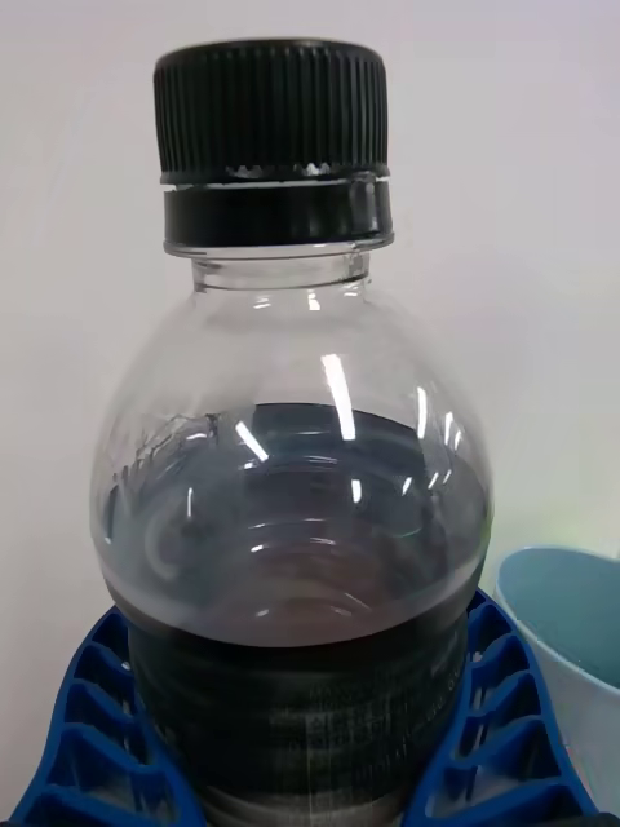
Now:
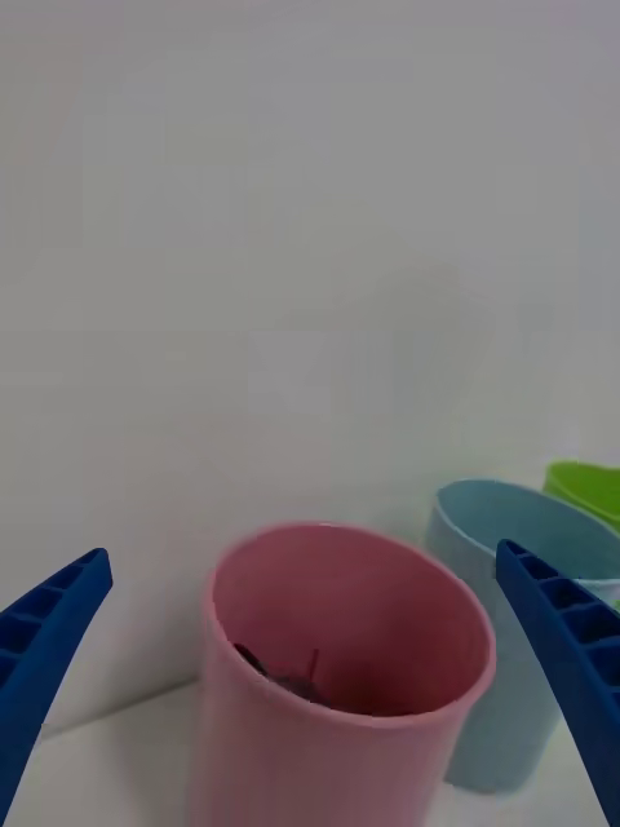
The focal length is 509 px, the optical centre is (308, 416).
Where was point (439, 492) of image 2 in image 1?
[496, 574]
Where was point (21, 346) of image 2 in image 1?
out of view
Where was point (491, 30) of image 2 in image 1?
out of view
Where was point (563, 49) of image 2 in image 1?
out of view
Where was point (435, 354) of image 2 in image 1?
[487, 398]
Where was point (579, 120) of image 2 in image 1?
out of view
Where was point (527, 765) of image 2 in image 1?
out of view
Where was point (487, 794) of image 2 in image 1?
out of view
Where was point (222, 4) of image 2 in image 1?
out of view
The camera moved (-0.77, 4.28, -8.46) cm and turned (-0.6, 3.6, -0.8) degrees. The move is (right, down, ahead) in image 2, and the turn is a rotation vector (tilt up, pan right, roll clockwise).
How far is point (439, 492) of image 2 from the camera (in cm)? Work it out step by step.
Same point in image 1: (496, 574)
Lens distortion: small
Without the rotation = (496, 574) rotated by (0.6, -3.6, 0.8) degrees = (458, 567)
Disparity in y = 567 - 492 = 75 px
Pixels from centre = 567 - 416 = 151 px
Depth = (focal length * move down - pixels from centre * move ahead) / disparity = (509 * 4.28 - 151 * (-8.46)) / 75 = (2178.52 - (-1277.46)) / 75 = 3455.98 / 75 = 46.1 cm
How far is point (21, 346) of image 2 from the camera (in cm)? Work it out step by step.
Same point in image 1: out of view, so can't triangulate
Depth by eye ~ 30.2 cm
